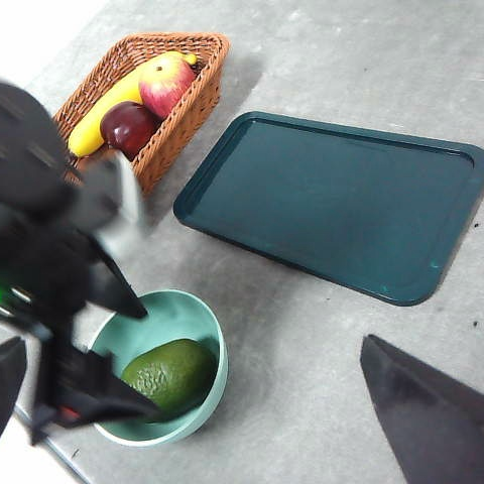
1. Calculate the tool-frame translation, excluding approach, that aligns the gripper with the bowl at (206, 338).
right 1 centimetre / down 14 centimetres
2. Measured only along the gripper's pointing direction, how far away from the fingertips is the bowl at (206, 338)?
22 centimetres
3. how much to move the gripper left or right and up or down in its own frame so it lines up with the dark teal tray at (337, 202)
right 13 centimetres / down 5 centimetres
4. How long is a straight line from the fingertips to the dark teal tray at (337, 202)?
33 centimetres
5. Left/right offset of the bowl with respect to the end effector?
right 1 centimetre
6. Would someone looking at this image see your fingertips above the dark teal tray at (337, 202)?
no
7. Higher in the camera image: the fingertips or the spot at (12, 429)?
the fingertips
